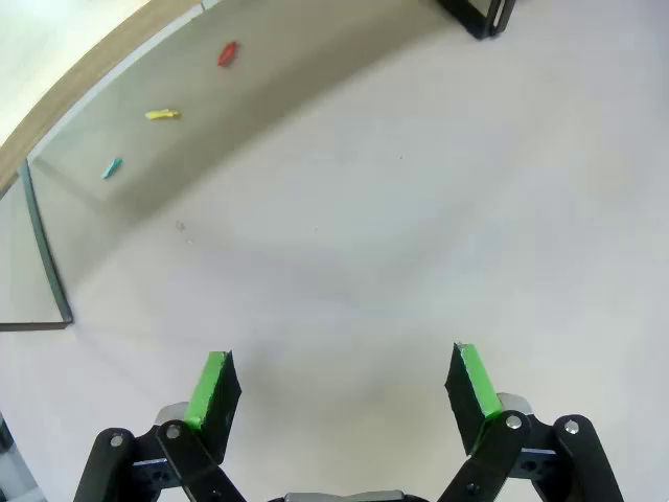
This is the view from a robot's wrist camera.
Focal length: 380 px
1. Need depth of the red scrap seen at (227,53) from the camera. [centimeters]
26.4 centimeters.
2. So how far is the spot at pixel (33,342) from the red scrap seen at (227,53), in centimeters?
31.2 centimeters.
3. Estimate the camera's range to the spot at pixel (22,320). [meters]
0.274 meters.
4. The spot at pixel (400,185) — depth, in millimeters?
238 millimeters.
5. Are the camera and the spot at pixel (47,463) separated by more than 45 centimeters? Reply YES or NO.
NO.
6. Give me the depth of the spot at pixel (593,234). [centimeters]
21.9 centimeters.
